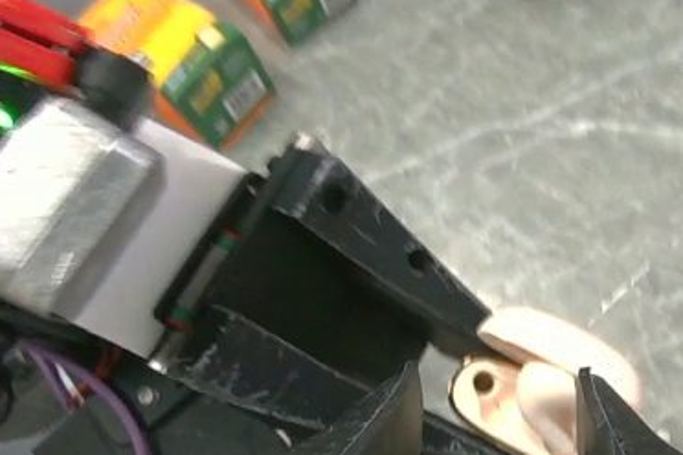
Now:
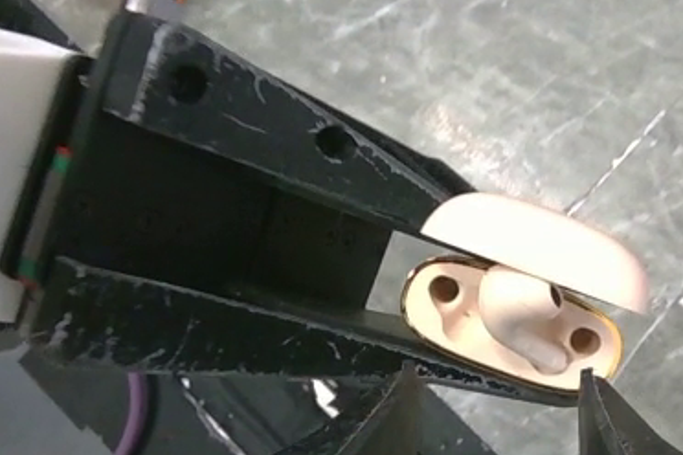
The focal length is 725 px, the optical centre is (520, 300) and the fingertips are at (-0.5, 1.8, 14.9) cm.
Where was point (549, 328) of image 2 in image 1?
[564, 417]
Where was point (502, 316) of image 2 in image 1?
[534, 400]
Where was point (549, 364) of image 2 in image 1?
[562, 448]
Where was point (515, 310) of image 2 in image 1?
[544, 396]
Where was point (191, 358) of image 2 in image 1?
[284, 404]
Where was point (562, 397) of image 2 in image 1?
out of view
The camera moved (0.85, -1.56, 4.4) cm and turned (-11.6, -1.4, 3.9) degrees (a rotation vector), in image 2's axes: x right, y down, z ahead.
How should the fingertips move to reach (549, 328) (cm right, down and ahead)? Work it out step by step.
Same point in image 1: (564, 417)
Lens distortion: small
With the camera's turn undone = (564, 417) rotated by (11.6, 1.4, -3.9) degrees = (584, 266)
Disparity in y = 266 - 328 = -62 px
Pixels from centre = 266 - 300 = -34 px
Depth = (focal length * move down - pixels from centre * move ahead) / disparity = (725 * (-1.56) - (-34) * 4.4) / (-62) = (-1131 - (-149.6)) / (-62) = -981.4 / (-62) = 15.8 cm
Right of the camera = (x - centre x) * depth / focal length = (549 - 520) * 15.8 / 725 = 0.6 cm
Down from the camera = (y - centre y) * depth / focal length = (328 - 300) * 15.8 / 725 = 0.6 cm
Offset = (right, down, depth) - fingertips = (0.6, 0.6, 15.8) - (-0.5, 1.8, 14.9) = (1.1, -1.2, 0.9) cm
Between the fingers? no
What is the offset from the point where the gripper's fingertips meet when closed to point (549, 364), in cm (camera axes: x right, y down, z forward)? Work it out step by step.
Same point in image 1: (562, 448)
Lens distortion: small
With the camera's turn undone = (562, 448) rotated by (11.6, 1.4, -3.9) degrees = (584, 296)
Disparity in y = 296 - 364 = -68 px
Pixels from centre = 296 - 300 = -4 px
Depth = (focal length * move down - pixels from centre * move ahead) / disparity = (725 * (-1.56) - (-4) * 4.4) / (-68) = (-1131 - (-17.6)) / (-68) = -1113.4 / (-68) = 16.4 cm
Right of the camera = (x - centre x) * depth / focal length = (549 - 520) * 16.4 / 725 = 0.7 cm
Down from the camera = (y - centre y) * depth / focal length = (364 - 300) * 16.4 / 725 = 1.4 cm
Offset = (right, down, depth) - fingertips = (0.7, 1.4, 16.4) - (-0.5, 1.8, 14.9) = (1.2, -0.4, 1.5) cm
Between the fingers? maybe
